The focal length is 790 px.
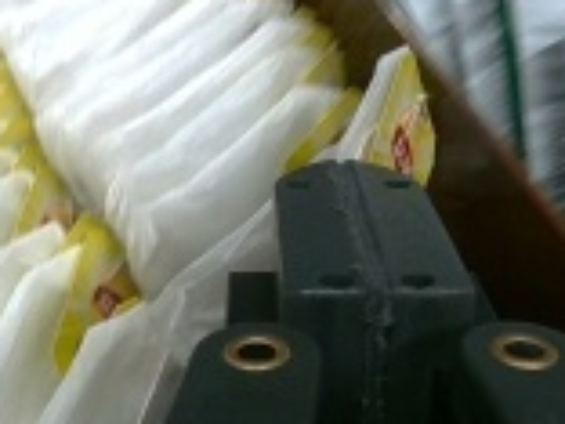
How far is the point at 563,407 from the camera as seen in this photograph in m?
0.068

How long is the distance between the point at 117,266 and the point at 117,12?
0.169 ft

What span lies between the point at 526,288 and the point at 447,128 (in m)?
0.034

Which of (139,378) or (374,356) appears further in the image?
(139,378)

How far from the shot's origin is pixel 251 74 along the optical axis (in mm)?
160

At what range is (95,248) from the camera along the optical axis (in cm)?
15.3

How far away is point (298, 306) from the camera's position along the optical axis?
8.7 centimetres

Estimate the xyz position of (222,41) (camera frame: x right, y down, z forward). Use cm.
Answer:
(-1.2, -3.4, 16.2)

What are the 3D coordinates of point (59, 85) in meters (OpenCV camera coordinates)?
(-0.043, -0.025, 0.155)

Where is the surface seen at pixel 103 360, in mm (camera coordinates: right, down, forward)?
(-32, 27, 140)

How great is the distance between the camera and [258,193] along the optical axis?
0.154 m

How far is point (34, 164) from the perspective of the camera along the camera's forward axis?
160 mm

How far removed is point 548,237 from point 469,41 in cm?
4.3

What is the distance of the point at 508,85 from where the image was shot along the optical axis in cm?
15.6

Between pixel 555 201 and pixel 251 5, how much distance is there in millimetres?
75

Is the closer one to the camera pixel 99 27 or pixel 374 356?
pixel 374 356

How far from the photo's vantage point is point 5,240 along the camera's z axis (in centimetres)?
14.9

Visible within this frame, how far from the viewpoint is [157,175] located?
0.149m

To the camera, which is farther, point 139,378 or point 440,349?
point 139,378

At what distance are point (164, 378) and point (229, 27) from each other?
7.2cm

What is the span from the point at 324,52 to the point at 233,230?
4.7 cm
